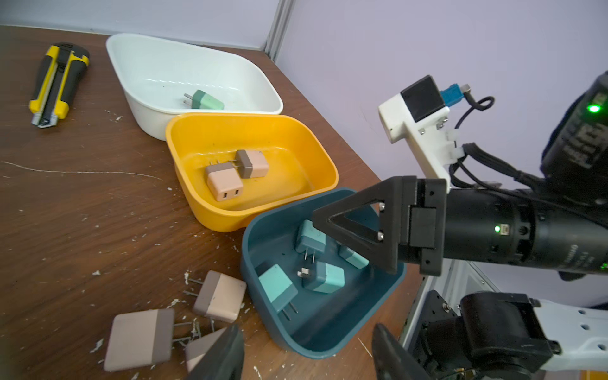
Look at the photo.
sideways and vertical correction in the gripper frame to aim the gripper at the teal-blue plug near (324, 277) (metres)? right 0.025 m; down 0.114 m
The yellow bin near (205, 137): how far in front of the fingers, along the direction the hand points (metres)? 0.278 m
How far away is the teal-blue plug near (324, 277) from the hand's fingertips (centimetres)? 18.6 cm
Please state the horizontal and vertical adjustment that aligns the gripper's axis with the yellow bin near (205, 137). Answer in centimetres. left 15.3 cm; up 2.7 cm
